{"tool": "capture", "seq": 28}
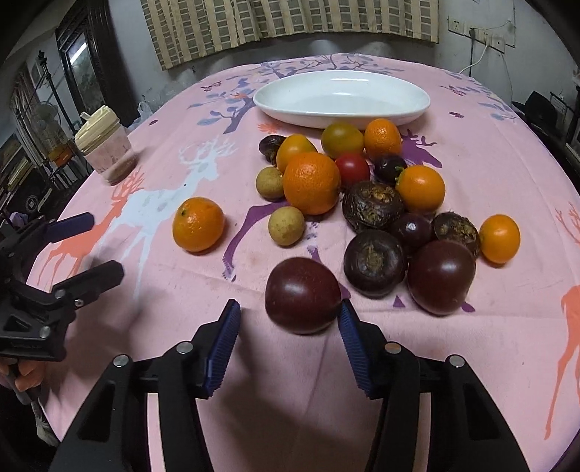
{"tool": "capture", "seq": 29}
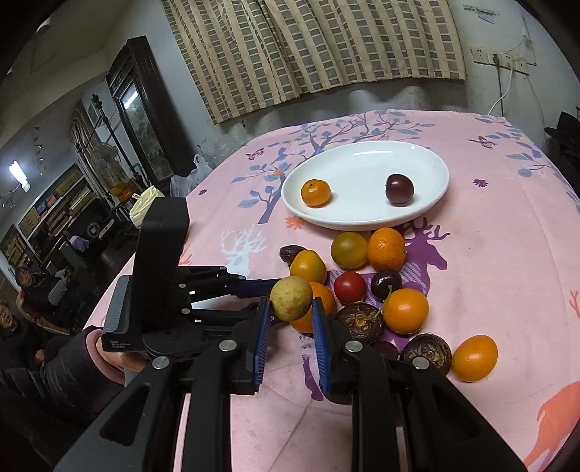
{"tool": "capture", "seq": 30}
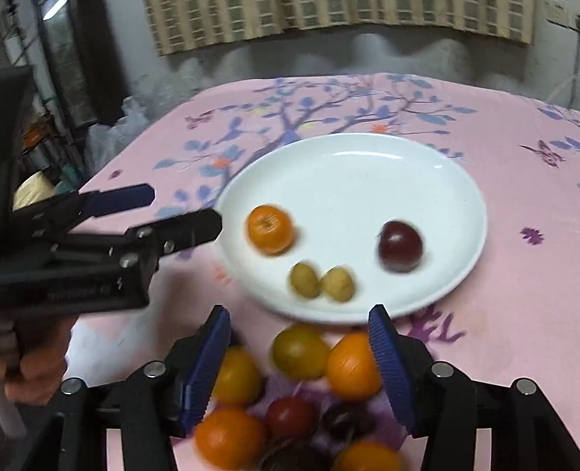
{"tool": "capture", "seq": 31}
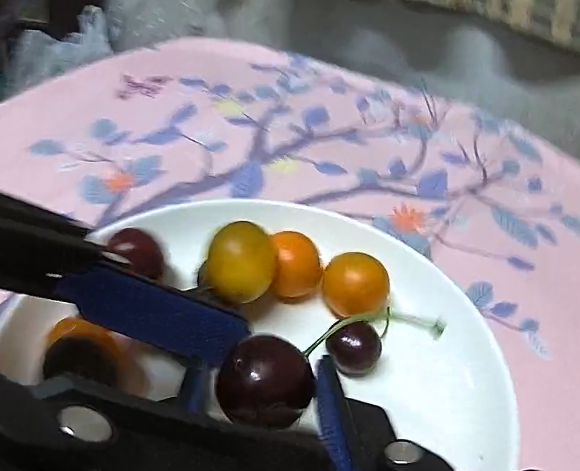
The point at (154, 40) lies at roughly 1068 mm from the camera.
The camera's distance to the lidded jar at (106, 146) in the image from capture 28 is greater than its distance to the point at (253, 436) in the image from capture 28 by 155 mm.
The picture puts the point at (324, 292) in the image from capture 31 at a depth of 247 mm.
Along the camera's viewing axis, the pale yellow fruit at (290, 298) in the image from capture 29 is 121 mm out.
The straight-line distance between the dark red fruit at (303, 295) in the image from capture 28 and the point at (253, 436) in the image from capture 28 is 83 mm.
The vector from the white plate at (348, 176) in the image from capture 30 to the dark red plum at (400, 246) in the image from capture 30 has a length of 145 mm.
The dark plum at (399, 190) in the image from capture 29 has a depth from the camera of 246 mm.
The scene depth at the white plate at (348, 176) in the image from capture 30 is 338 mm.
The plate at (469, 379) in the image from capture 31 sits 203 mm from the camera.
